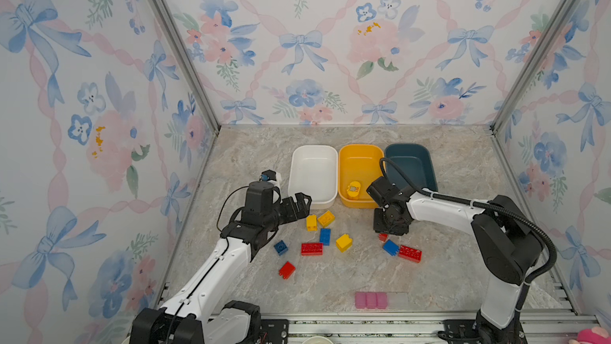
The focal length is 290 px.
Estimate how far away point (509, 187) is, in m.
1.064
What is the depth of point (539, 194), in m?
1.015
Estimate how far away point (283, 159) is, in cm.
112.1
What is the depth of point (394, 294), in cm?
80.9
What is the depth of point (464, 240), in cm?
92.2
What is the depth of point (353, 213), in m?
0.983
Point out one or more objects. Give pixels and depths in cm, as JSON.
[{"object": "red long brick", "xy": [409, 253], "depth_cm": 88.5}, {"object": "blue brick", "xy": [390, 247], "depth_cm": 90.3}, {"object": "yellow brick", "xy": [345, 243], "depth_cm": 89.2}, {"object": "blue small brick", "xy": [280, 248], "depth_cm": 88.5}, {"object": "red small brick", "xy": [287, 269], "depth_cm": 86.2}, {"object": "yellow brick studs up", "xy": [328, 218], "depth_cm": 95.6}]
